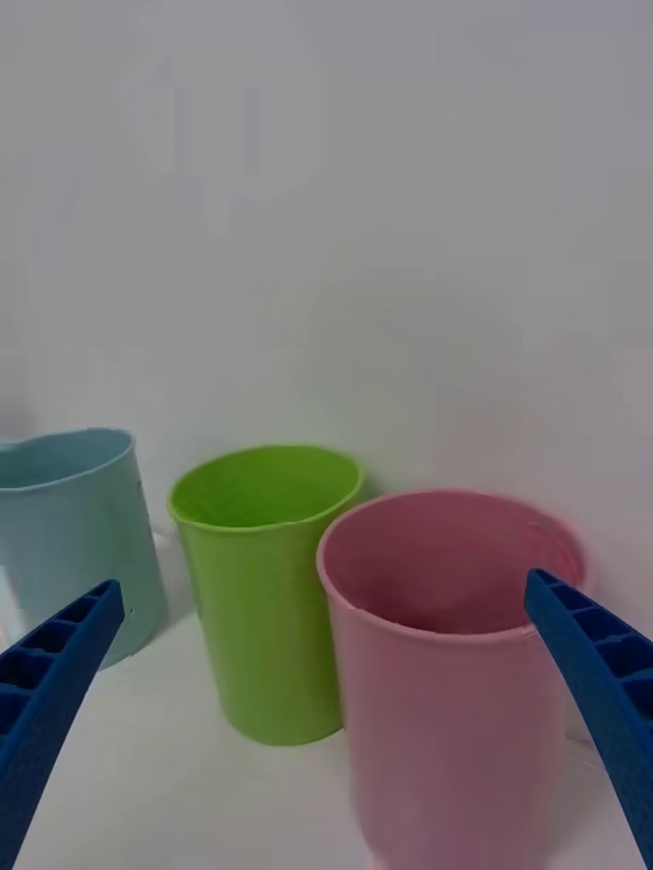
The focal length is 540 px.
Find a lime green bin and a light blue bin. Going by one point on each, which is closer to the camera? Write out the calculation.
Lime green bin: pixel (265, 612), depth ≈ 40.8 cm
Light blue bin: pixel (68, 532), depth ≈ 51.1 cm
Depths: 40.8 < 51.1
Closer to the camera: lime green bin
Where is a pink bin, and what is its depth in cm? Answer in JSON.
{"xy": [450, 707], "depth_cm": 28.3}
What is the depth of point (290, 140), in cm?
43.9
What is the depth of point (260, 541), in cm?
38.1
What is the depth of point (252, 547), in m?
0.382
